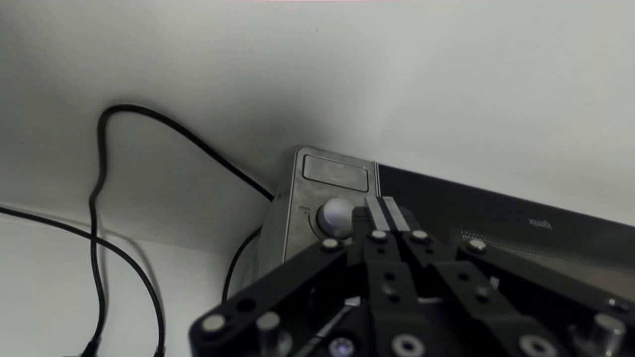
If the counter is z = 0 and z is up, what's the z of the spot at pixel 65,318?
Roughly 0.118 m
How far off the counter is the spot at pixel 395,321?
Roughly 0.199 m
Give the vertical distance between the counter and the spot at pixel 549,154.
Roughly 0.000 m
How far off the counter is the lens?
Roughly 0.221 m
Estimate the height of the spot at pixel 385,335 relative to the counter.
Roughly 0.203 m
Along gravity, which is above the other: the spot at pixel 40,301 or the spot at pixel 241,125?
The spot at pixel 40,301
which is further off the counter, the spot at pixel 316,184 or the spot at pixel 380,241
The spot at pixel 380,241
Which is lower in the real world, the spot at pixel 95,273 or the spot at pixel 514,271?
The spot at pixel 95,273
